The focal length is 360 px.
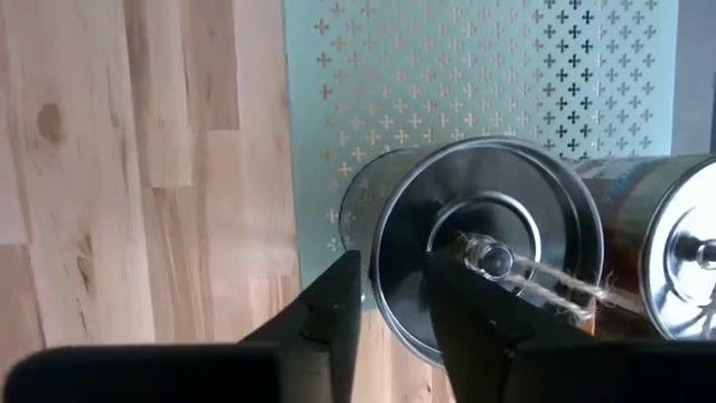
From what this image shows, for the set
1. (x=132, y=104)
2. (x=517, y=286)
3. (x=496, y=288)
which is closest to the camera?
(x=496, y=288)

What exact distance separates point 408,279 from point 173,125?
0.292m

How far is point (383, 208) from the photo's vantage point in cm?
10.8

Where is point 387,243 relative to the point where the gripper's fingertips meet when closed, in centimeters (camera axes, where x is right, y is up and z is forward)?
(-0.4, 0.6, -0.1)

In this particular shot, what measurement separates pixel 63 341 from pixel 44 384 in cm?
39.2

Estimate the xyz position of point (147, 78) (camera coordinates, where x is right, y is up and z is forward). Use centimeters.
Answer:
(-18.8, 10.6, 31.1)

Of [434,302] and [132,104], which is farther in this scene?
[132,104]

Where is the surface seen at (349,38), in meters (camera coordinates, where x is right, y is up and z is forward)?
(-0.008, 0.085, 0.187)

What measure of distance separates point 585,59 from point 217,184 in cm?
29.8

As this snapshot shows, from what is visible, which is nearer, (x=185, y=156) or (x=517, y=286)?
(x=517, y=286)

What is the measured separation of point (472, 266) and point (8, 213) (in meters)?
0.390

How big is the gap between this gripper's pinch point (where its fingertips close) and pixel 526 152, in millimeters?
52

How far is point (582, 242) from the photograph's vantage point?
0.391ft

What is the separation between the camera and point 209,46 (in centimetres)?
31.7

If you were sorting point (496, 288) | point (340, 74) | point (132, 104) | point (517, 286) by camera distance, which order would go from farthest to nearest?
point (132, 104) > point (340, 74) > point (517, 286) > point (496, 288)

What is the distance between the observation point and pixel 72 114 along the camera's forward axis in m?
0.305

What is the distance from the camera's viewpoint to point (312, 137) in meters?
0.189

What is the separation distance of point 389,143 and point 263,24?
207 mm

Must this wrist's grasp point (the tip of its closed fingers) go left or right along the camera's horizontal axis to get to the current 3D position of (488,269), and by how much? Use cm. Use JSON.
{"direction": "right", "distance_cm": 2.5}

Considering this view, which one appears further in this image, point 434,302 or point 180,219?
point 180,219

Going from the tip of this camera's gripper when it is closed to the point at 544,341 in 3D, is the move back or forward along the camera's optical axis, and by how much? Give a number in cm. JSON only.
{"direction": "back", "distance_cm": 5.2}

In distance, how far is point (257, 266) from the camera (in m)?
0.346

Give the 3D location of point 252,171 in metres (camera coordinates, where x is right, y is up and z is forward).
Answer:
(-0.104, 0.028, 0.335)

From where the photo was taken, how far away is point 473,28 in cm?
19.8

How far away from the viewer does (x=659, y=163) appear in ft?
0.445

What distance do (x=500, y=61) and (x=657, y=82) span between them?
0.103m

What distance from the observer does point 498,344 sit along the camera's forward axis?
0.062 metres
